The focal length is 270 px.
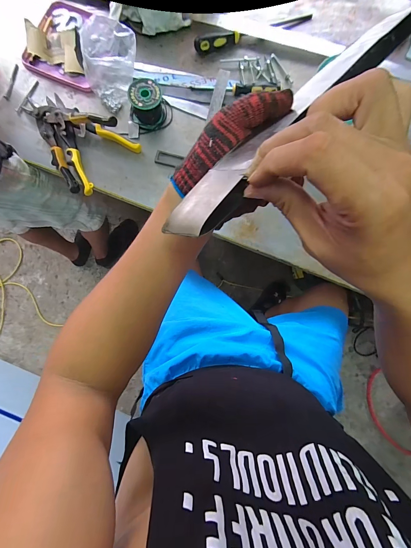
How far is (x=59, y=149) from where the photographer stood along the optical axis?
0.596 metres

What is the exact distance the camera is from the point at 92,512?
6.77 inches

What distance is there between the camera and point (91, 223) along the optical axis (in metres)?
0.945

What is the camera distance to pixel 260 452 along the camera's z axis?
289mm

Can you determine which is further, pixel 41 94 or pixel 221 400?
pixel 41 94

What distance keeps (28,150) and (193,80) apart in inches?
16.00

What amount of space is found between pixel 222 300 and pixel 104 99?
1.726 feet

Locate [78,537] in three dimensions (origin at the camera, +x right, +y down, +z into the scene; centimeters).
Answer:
(-7.3, 15.2, 15.8)

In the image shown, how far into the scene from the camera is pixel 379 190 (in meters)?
0.134

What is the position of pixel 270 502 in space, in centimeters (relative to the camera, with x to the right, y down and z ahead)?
(5.6, 19.9, 23.8)

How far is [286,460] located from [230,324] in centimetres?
26.5

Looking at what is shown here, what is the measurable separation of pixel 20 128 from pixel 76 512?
2.415ft

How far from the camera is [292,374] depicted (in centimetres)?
45.5

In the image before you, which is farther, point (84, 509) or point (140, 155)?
point (140, 155)

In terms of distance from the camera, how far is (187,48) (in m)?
0.647

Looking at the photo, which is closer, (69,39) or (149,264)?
(149,264)

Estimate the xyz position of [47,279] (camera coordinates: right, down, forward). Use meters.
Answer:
(-0.756, 0.027, 1.308)

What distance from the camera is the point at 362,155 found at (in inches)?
5.57

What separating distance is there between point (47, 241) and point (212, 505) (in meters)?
1.107

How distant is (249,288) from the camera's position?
135.6 centimetres

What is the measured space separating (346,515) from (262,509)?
65 mm

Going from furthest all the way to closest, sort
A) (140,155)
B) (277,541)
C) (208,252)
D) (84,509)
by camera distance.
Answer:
1. (208,252)
2. (140,155)
3. (277,541)
4. (84,509)

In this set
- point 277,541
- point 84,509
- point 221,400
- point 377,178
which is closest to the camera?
point 377,178
